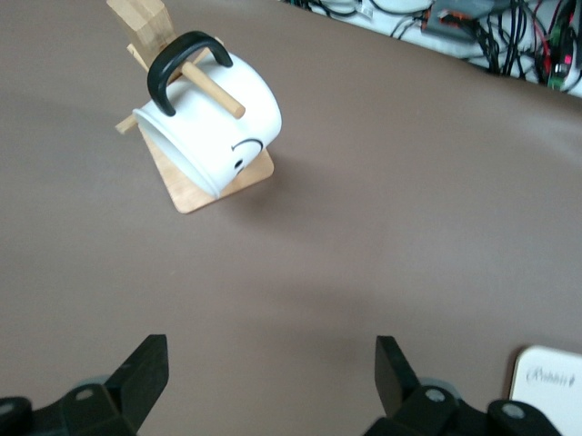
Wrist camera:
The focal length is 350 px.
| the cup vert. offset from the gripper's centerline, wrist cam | 11.0 centimetres up. |
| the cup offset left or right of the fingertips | 5.1 centimetres to the left. |
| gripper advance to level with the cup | 10.8 centimetres. |
